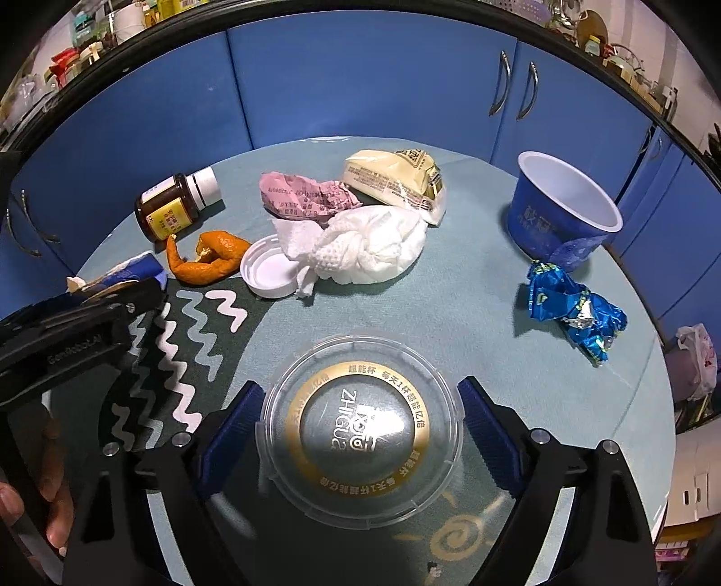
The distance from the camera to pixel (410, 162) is 0.166 meters.
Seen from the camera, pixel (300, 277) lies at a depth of 0.136 meters.
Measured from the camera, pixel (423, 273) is 0.156 meters away.
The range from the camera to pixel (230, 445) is 0.077 meters.
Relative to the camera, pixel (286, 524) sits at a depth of 0.087 meters.
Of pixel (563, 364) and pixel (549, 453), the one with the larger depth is pixel (563, 364).
